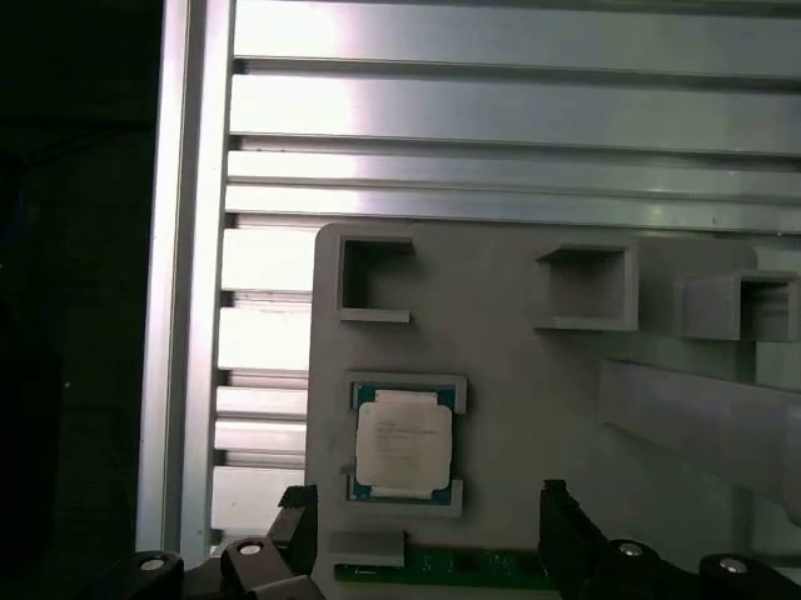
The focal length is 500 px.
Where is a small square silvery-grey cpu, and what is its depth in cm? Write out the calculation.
Pixel: (404, 430)
Endpoints: (402, 497), (405, 391)
Size in pixels = sqrt((405 - 402)**2 + (497 - 391)**2) = 106 px
Real size ~ 5.0 cm
Distance from the camera = focal length * real size / size in pixels = 500 * 5.0 / 106 = 23.6 cm
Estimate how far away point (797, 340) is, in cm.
20.3
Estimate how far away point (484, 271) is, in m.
0.243
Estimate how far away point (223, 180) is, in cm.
25.3
